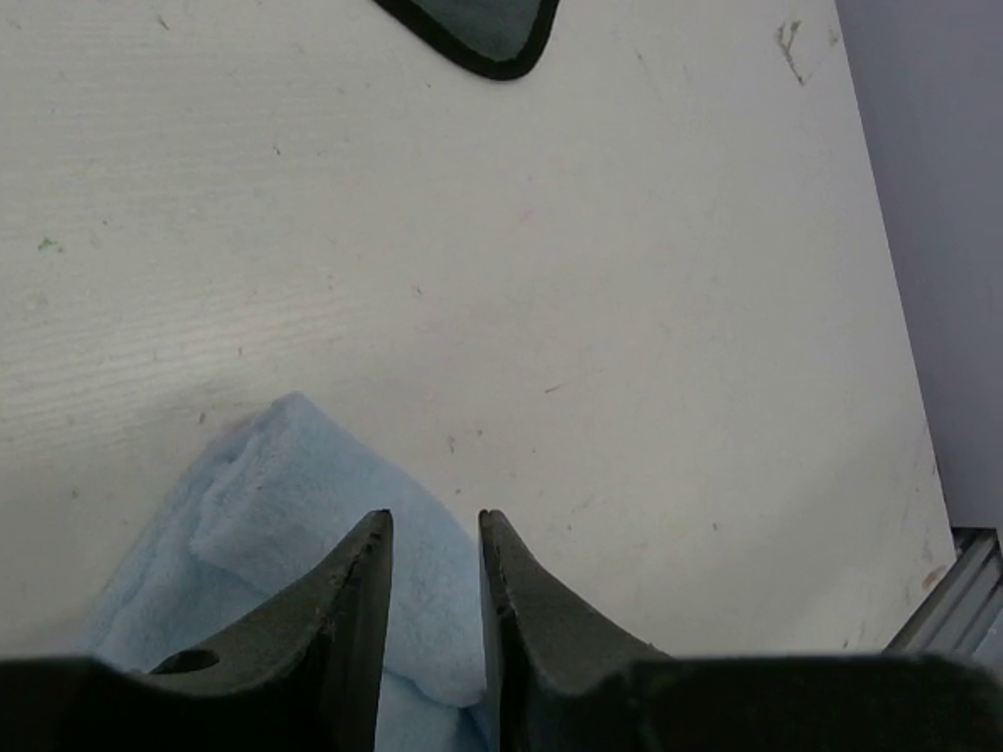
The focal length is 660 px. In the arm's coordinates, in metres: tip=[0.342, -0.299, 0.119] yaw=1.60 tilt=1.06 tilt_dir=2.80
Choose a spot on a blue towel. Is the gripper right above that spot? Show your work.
Blue towel: at (284, 485)
Going straight down, the gripper lands at: (300, 507)
Gap right in the picture ≈ -0.005 m
Gap up in the picture ≈ 0.008 m
Picture right, in the arm's axes = (cos(yaw), sin(yaw)) = (cos(1.60), sin(1.60)) = (-0.029, 1.000)
Picture up, in the arm's axes = (-sin(yaw), cos(yaw)) = (-1.000, -0.029)
Move = gap right × picture right + gap up × picture up = -0.005 × (-0.029, 1.000) + 0.008 × (-1.000, -0.029) = (-0.008, -0.005) m
Goal = tip + move = (0.342, -0.299) + (-0.008, -0.005) = (0.334, -0.304) m
Length of the move = √((-0.008)² + (-0.005)²) = 0.009 m
Lined up (within 0.02 m)? 0.009 < 0.02, so yes
